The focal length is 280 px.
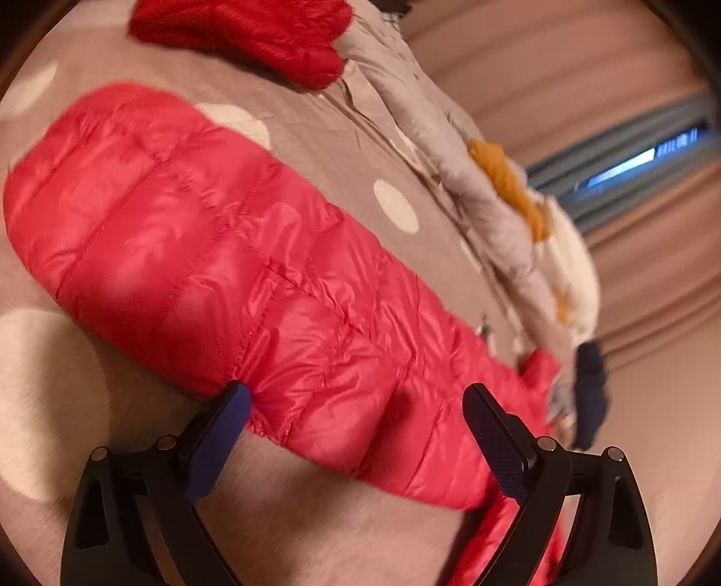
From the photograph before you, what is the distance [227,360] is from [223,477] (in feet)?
0.15

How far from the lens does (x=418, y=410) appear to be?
14.6cm

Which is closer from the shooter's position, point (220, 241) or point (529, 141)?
point (220, 241)

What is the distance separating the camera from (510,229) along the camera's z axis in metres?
0.43

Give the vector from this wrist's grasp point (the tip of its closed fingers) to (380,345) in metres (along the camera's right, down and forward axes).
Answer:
(0.011, -0.016, 0.011)

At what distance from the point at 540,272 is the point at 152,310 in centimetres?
57.0

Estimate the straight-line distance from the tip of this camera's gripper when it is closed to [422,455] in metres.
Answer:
0.06

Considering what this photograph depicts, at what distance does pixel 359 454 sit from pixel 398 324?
2.94 inches

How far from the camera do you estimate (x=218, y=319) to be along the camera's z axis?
92 mm

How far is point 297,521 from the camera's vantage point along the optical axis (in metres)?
0.09

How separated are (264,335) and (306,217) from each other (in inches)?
2.64

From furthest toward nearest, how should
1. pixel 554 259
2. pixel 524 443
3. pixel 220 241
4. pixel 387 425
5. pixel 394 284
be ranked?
pixel 554 259
pixel 394 284
pixel 387 425
pixel 220 241
pixel 524 443

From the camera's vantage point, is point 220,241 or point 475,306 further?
point 475,306

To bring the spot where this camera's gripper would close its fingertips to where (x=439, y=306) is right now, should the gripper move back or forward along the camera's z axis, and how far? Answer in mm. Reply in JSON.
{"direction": "forward", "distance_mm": 73}

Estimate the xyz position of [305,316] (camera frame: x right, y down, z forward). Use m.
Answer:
(-0.023, 0.003, 0.117)

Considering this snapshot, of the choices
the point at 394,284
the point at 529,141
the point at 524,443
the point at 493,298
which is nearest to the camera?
the point at 524,443

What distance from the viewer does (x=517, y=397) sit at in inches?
10.34

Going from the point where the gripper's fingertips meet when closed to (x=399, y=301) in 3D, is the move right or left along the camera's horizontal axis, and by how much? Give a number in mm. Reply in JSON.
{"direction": "right", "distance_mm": 24}

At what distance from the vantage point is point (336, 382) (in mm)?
117

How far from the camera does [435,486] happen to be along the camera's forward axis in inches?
5.52

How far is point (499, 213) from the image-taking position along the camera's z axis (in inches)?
16.69

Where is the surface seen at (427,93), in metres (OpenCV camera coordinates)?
(0.202, -0.643, 0.626)

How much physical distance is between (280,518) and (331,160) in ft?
0.83

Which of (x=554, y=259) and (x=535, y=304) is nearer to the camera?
(x=535, y=304)

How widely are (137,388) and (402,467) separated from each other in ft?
0.42

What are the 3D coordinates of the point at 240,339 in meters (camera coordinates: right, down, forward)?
(-0.045, 0.011, 0.098)

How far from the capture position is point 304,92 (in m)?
0.23
